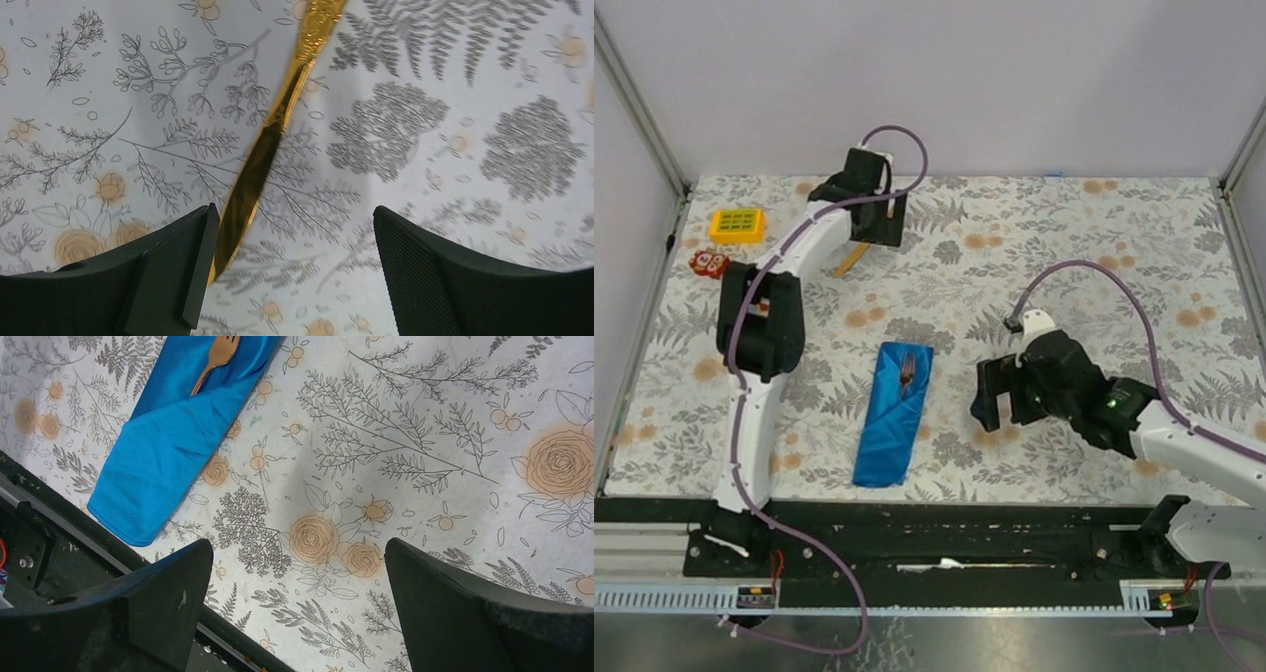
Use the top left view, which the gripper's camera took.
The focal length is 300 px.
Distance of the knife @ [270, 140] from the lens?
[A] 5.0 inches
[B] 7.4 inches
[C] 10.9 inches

[B] 7.4 inches

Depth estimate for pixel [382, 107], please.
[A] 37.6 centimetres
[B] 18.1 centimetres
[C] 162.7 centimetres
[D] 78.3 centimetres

[B] 18.1 centimetres

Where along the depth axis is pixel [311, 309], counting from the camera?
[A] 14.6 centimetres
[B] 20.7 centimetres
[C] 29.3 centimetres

[B] 20.7 centimetres

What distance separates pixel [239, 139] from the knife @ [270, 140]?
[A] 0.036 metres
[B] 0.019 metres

[B] 0.019 metres

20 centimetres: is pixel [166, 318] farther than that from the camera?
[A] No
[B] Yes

[A] No

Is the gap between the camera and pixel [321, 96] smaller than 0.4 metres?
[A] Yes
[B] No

[A] Yes

